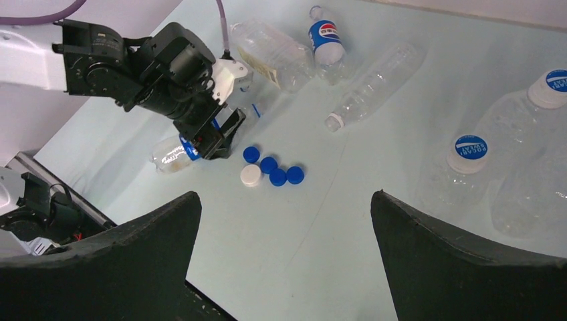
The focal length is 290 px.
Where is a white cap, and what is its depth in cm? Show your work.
Location: (548, 90)
Edge pixels: (547, 72), (547, 108)
Span in the image = 108 − 72 = 36 px
True span ≈ 3.3 cm
Depth = focal length × true span ÷ span in the image = 290 × 3.3 ÷ 36 = 26.6 cm
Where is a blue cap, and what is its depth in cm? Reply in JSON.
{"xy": [251, 154], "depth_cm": 53.6}
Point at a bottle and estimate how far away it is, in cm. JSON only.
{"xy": [378, 83], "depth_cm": 49.6}
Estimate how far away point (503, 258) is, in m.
0.062
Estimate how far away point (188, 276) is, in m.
0.468
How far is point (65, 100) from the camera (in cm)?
73.1
